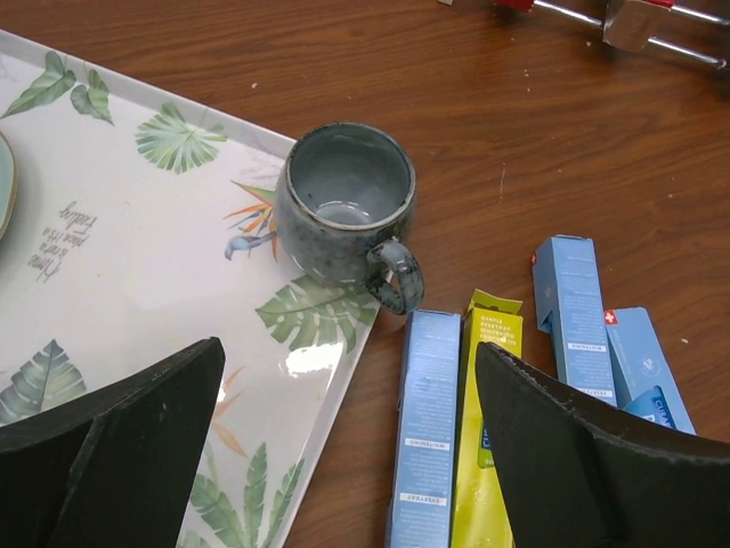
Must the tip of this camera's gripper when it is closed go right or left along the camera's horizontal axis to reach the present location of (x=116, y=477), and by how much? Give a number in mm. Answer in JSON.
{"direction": "left", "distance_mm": 41}

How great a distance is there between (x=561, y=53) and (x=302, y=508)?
494 mm

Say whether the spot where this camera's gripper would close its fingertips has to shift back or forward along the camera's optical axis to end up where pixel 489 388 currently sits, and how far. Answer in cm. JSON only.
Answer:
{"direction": "back", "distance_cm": 1.8}

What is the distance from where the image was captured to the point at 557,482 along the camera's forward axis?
85 mm

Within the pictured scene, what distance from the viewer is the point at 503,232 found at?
372mm

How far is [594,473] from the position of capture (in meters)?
0.071

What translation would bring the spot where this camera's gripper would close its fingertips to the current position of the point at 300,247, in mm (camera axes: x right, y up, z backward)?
(-37, 44, -132)

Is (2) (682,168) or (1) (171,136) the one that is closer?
(1) (171,136)

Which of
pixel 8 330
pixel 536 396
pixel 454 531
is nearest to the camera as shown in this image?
pixel 536 396

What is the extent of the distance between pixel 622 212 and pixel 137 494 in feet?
1.374

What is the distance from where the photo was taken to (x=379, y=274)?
304 millimetres

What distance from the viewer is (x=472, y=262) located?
1.176ft

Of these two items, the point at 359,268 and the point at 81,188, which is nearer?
the point at 359,268

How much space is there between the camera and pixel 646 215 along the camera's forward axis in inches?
15.55

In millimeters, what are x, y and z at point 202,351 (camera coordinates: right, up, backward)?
(-50, -21, -129)

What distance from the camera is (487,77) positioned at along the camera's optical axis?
1.454ft

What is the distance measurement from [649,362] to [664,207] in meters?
0.173

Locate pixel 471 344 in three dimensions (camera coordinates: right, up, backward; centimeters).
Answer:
(6.6, -4.4, -29.7)

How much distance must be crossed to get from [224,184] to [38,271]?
144 millimetres

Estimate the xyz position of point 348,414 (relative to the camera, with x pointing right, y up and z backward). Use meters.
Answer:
(-0.016, -0.093, -0.302)

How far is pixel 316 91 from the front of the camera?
1.352ft

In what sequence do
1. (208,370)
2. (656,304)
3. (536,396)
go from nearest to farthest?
(536,396), (208,370), (656,304)

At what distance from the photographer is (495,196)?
1.267ft

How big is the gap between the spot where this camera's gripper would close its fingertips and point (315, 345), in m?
0.170

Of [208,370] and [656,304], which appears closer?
[208,370]

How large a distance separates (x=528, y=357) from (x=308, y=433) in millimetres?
168

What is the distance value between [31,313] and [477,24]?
0.486m
